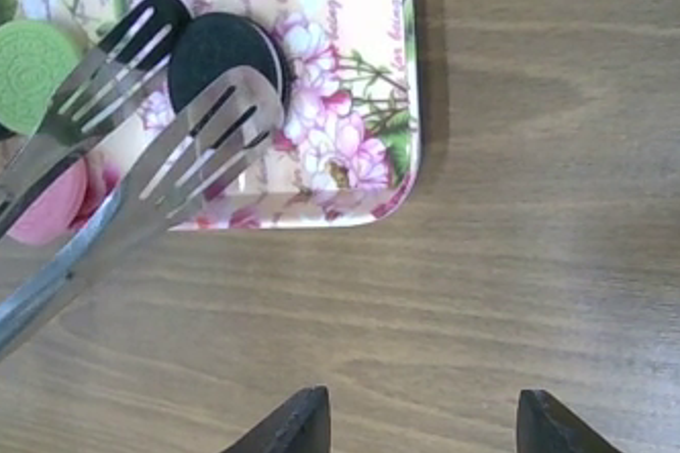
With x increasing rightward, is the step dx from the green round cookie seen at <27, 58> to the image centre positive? yes
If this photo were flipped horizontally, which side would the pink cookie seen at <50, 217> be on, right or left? right
